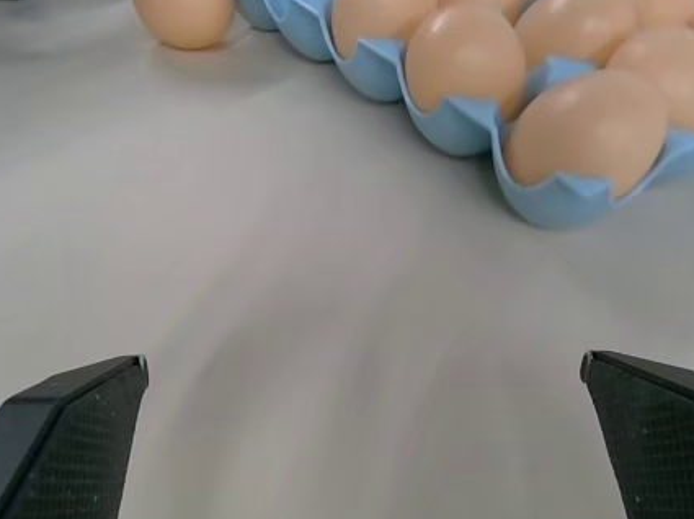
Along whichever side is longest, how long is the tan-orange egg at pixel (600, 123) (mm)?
Roughly 43mm at its longest.
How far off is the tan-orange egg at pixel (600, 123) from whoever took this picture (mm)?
Estimated at 182mm.
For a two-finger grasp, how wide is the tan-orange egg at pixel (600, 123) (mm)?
roughly 30mm
